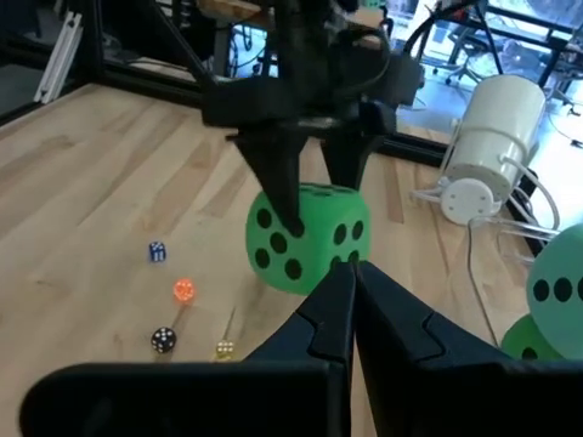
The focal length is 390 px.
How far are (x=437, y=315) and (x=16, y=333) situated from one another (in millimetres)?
335

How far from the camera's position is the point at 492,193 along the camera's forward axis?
1.700 ft

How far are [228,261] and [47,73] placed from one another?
1.474 feet

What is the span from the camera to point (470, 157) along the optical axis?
51.6cm

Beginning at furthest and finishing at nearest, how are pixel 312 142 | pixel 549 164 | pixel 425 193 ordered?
pixel 549 164 → pixel 312 142 → pixel 425 193

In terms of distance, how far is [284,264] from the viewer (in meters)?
0.31

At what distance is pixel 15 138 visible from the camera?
51.4 centimetres

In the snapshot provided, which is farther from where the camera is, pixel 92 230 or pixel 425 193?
pixel 425 193

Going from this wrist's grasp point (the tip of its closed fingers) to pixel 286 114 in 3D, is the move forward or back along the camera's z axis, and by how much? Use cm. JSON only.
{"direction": "forward", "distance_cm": 13.9}

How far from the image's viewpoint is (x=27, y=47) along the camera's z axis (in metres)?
0.72

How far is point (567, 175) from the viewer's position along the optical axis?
2.99 meters

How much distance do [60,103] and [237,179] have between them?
31.1 cm

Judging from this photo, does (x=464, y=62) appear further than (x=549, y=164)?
Yes

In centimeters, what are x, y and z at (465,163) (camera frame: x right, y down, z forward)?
(23.5, -7.5, 51.6)

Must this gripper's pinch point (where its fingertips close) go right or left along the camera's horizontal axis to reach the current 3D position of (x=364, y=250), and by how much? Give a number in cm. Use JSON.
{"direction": "right", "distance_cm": 4.3}

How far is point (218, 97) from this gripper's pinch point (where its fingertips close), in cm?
18.3

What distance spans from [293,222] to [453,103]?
364.7 centimetres

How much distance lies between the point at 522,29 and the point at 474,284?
4.19 meters

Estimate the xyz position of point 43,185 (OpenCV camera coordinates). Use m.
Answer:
(-0.270, -0.036, 0.452)

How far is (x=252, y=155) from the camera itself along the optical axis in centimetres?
28.4

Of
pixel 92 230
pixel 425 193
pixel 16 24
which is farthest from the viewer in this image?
pixel 16 24

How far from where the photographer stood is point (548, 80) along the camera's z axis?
3.83 m

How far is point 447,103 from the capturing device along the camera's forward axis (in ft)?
11.26

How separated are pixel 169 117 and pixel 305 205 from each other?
0.44m

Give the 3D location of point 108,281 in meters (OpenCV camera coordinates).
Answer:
(-0.160, 0.055, 0.361)

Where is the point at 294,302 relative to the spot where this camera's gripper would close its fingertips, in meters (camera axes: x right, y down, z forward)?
(-0.016, 0.062, 0.269)

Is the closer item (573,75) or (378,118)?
(378,118)
